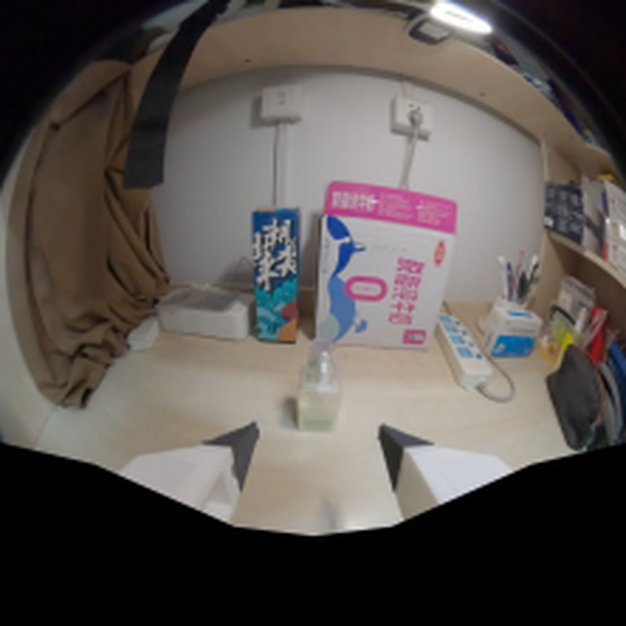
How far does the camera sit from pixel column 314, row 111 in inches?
16.0 inches
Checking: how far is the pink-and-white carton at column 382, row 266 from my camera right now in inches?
14.8 inches
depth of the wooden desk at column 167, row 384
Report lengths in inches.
12.7 inches
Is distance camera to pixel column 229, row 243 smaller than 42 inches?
yep
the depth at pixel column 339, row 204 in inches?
13.4 inches
